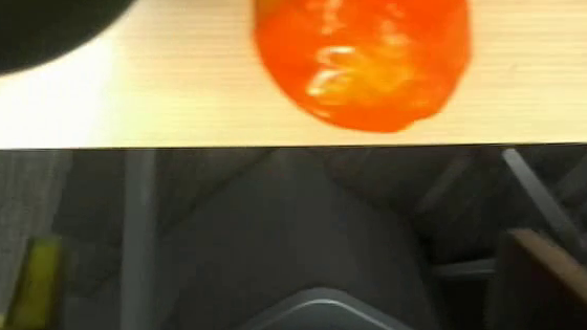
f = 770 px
3D distance between the spot at [523, 269] and the spot at [44, 291]	89 millimeters
the spot at [12, 220] z-depth	1351 millimeters
the spot at [582, 83] camera range	364 millimeters
3D distance between the spot at [369, 64] and the spot at [582, 83]	142 millimeters
